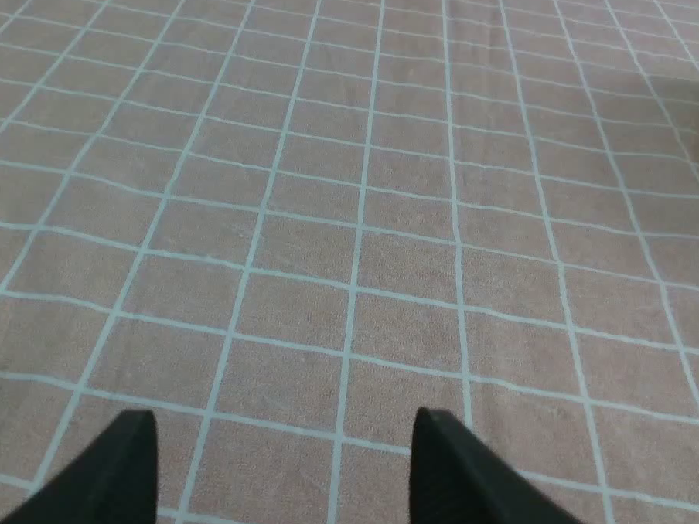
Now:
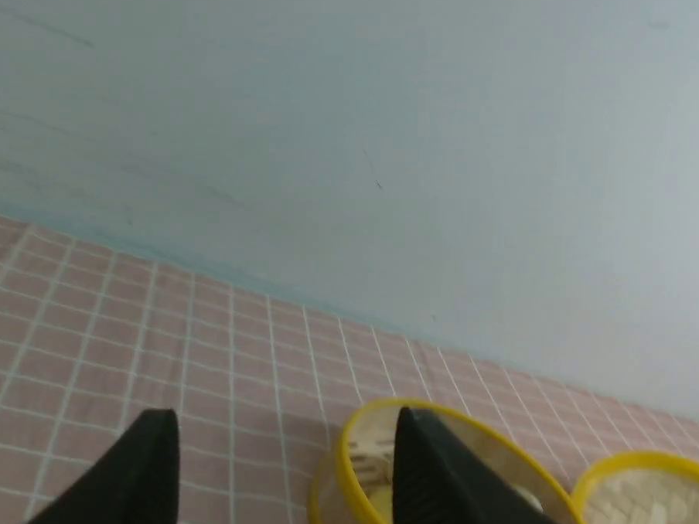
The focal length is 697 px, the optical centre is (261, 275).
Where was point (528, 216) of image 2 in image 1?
out of view
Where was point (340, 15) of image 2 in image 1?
out of view
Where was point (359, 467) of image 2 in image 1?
out of view
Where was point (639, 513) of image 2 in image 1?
out of view
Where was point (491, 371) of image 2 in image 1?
out of view
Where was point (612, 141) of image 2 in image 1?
out of view
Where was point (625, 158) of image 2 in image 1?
out of view
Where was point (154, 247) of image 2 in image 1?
out of view
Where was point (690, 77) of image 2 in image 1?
out of view
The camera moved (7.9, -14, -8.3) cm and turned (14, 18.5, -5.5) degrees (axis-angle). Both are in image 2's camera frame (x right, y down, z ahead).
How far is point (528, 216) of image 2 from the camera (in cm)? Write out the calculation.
Match in image 1: out of view, so can't triangulate
Depth by eye ≈ 81.6 cm
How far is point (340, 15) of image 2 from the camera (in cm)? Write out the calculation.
Match in image 1: out of view, so can't triangulate
Depth by eye ≈ 69.1 cm
